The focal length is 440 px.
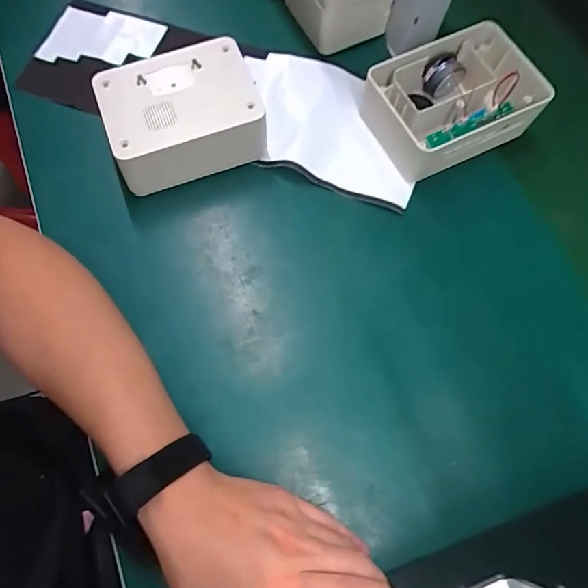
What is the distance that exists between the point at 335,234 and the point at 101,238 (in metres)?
0.217

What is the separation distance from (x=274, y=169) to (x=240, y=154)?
0.119 feet

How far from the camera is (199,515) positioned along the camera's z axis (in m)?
0.259

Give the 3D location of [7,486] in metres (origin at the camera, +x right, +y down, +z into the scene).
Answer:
(-0.230, 0.154, 0.330)

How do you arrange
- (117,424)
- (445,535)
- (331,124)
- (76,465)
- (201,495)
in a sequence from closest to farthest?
(201,495) → (117,424) → (445,535) → (76,465) → (331,124)

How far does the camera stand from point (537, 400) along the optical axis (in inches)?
16.24

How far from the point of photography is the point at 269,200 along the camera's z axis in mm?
424

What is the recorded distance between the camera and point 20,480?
34.2cm

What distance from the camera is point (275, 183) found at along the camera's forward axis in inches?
17.03

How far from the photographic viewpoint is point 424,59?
1.445 ft

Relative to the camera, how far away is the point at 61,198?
40.2 cm

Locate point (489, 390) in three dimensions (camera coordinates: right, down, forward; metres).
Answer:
(0.171, 0.085, 0.404)

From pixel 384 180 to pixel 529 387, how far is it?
240 millimetres

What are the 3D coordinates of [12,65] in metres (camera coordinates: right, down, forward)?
(-0.321, -0.261, 0.487)

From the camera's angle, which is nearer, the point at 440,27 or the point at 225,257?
the point at 225,257

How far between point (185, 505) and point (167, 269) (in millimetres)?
210

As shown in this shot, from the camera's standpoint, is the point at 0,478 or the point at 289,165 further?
the point at 289,165

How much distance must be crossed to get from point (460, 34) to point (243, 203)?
259mm

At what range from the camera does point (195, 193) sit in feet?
1.410

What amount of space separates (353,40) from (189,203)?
0.254 metres

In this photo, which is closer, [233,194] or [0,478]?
[0,478]

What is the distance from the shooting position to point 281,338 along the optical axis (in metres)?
0.378

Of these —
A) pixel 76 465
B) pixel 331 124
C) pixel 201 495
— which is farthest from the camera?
pixel 331 124
